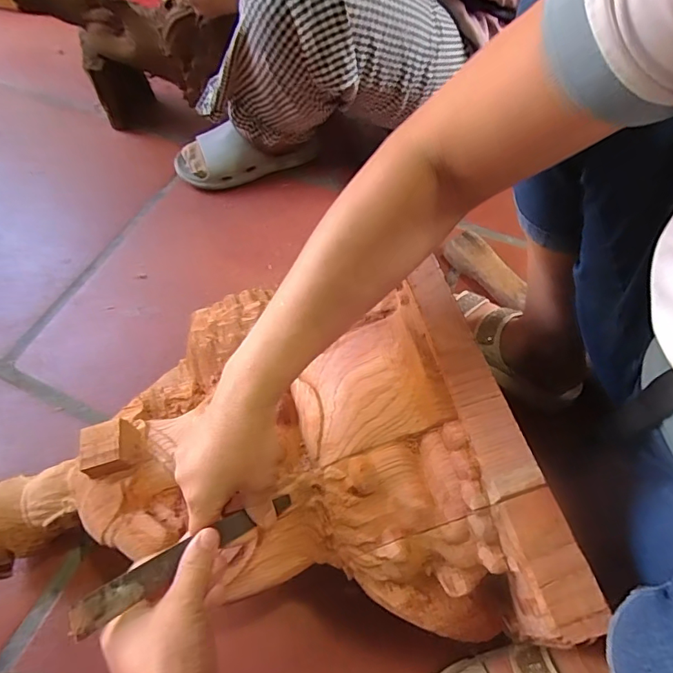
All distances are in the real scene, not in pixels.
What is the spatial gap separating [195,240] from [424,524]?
22.91 inches

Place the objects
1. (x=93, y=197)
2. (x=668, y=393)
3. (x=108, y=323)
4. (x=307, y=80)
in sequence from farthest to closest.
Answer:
(x=93, y=197) > (x=108, y=323) > (x=307, y=80) > (x=668, y=393)

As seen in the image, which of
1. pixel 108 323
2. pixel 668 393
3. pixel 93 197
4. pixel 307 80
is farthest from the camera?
pixel 93 197

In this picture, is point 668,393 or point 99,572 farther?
point 99,572

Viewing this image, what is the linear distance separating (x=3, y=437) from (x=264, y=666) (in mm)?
422

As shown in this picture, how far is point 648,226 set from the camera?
1.114 feet

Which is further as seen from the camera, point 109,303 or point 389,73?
point 109,303

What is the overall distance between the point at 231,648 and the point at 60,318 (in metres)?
0.50

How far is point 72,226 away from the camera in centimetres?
77.6

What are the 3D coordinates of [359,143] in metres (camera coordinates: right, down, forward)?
(0.041, -0.332, 0.819)

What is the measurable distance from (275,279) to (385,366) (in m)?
0.35

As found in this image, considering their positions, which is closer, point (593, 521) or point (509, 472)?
point (509, 472)

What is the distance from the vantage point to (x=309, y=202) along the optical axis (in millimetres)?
787

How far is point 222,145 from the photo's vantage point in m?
0.80

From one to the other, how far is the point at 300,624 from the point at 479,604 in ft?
0.71

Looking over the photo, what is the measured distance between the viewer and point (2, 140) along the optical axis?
88.6 centimetres

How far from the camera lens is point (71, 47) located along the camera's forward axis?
3.287 ft

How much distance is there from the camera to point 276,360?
0.32 meters

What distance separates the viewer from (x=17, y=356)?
65.2 centimetres

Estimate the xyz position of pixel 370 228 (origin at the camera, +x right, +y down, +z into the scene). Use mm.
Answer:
(22, -70, 304)

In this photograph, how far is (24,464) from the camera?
58.0 centimetres

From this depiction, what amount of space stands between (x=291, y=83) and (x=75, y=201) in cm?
50.8

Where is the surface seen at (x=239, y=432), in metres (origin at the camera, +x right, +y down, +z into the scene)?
(-0.066, 0.066, 0.319)
